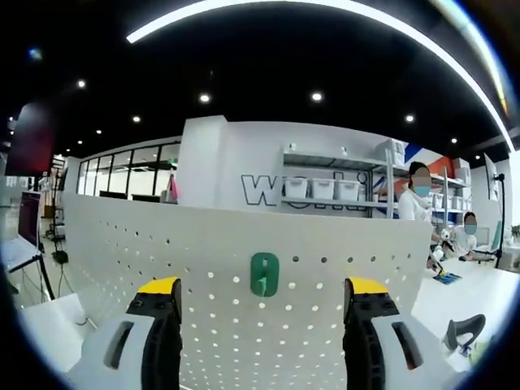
How wide does the hand have to open to take the green hook assembly?

2.6 cm

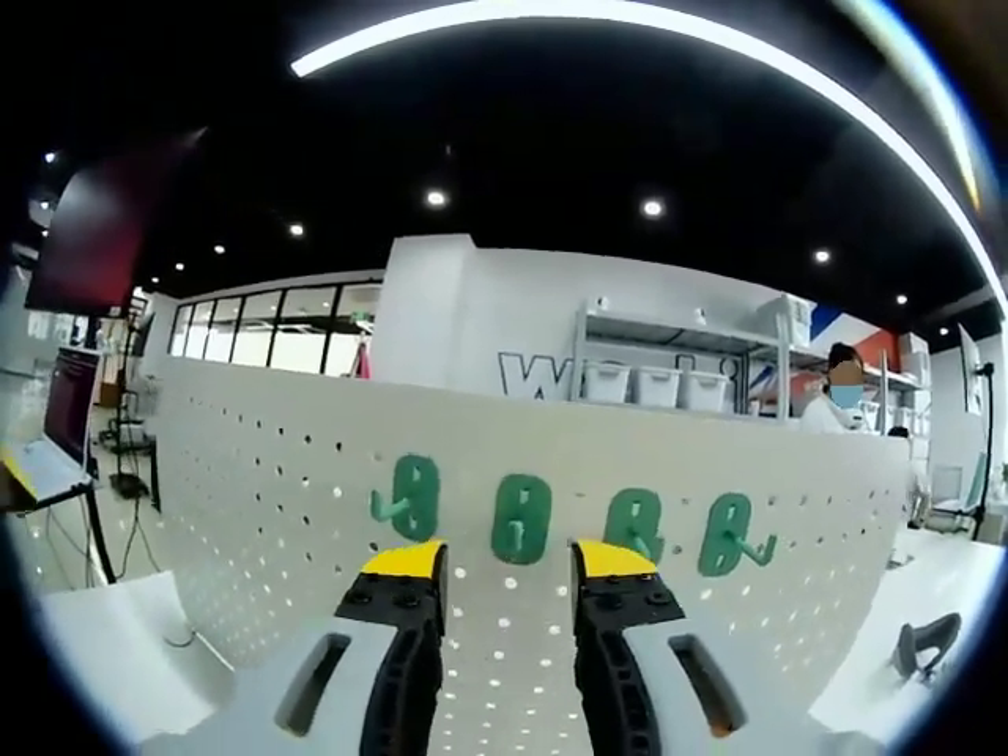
How wide does the hand have to open to take the green hook?

2.5 cm

